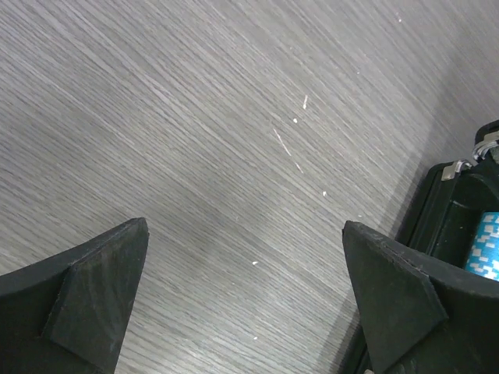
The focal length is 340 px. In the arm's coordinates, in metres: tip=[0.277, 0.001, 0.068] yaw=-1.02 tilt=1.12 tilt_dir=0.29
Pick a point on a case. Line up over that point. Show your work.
Case: at (458, 202)
Going straight down, the gripper lands at: (199, 234)
Gap right in the picture ≈ 0.223 m
Gap up in the picture ≈ 0.031 m
Picture right, in the arm's axes = (cos(yaw), sin(yaw)) = (cos(-1.02), sin(-1.02)) = (0.523, -0.852)
Picture up, in the arm's axes = (-sin(yaw), cos(yaw)) = (0.852, 0.523)
Move = gap right × picture right + gap up × picture up = 0.223 × (0.523, -0.852) + 0.031 × (0.852, 0.523) = (0.143, -0.174) m
Target = tip + move = (0.277, 0.001) + (0.143, -0.174) = (0.420, -0.173) m
Length of the move = √(0.143² + (-0.174)²) = 0.225 m
Lined up already (within 0.02 m)? 0.225 ≥ 0.02, so no
